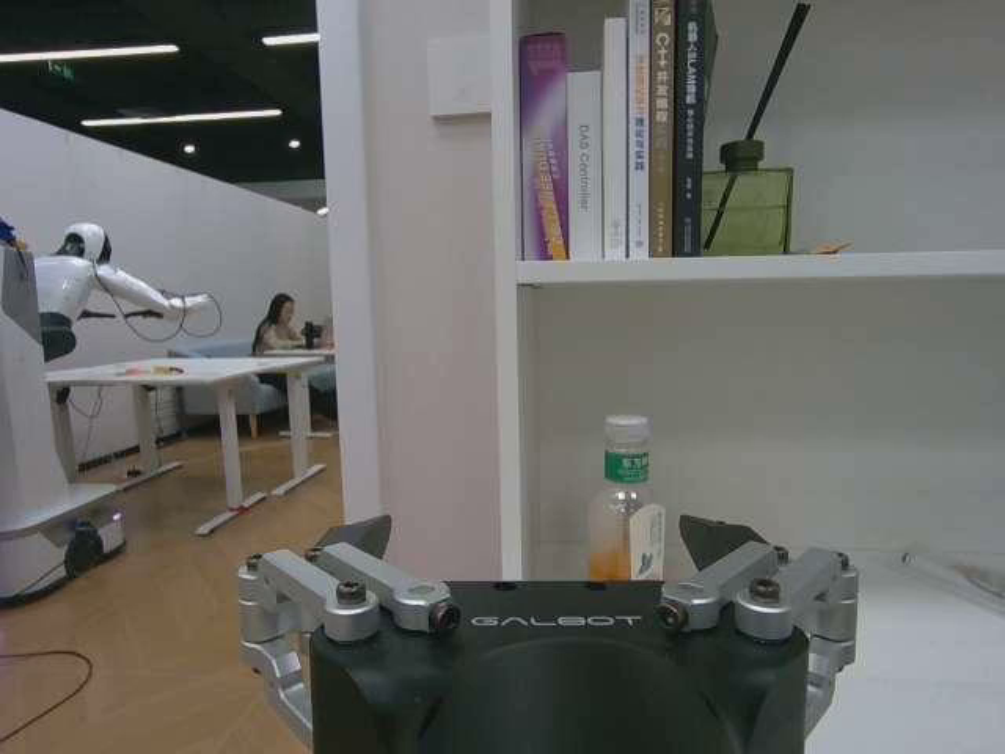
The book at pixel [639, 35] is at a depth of 53.2 centimeters.
